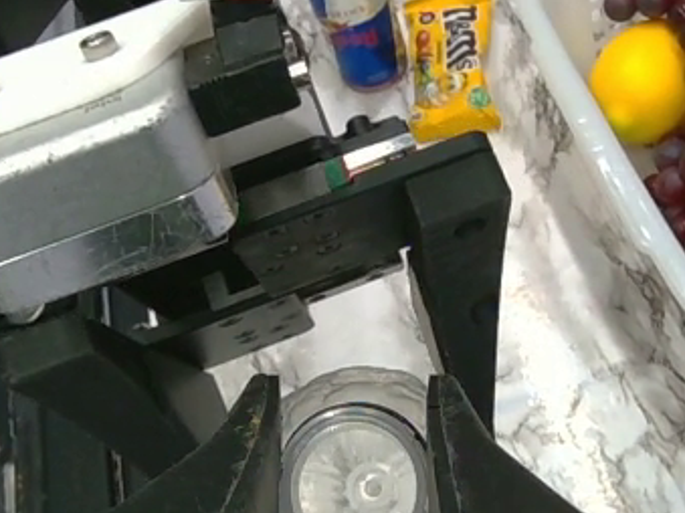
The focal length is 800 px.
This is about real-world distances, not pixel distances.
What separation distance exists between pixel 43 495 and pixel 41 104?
439 millimetres

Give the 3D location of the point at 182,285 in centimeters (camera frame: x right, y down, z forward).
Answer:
(-4.2, 0.8, 21.1)

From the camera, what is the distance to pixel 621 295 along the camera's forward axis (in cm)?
45.5

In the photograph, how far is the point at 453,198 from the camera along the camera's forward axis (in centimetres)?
16.7

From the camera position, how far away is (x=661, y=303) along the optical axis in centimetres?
44.6

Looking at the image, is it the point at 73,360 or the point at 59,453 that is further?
the point at 59,453

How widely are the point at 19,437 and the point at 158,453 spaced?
1.192 feet

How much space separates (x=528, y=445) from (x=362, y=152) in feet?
0.976

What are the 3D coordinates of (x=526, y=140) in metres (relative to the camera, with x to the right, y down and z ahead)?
(0.123, -0.077, 0.527)

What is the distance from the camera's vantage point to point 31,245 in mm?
123

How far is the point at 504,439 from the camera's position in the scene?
433 millimetres

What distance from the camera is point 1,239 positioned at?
122 mm

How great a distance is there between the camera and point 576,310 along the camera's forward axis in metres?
0.458

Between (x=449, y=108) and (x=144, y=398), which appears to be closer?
(x=144, y=398)

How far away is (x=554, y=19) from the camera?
46.3 cm

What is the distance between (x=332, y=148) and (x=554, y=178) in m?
0.358

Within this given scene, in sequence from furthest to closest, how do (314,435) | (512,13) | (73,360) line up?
(512,13) → (73,360) → (314,435)

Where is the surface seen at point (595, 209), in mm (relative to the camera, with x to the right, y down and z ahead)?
(158, -30, 488)

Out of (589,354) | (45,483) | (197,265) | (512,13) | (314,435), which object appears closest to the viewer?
(314,435)

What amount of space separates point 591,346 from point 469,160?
0.307 metres

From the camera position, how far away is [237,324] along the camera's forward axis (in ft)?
0.743

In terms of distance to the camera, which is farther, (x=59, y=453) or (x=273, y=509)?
(x=59, y=453)

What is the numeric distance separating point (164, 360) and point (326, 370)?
279 millimetres
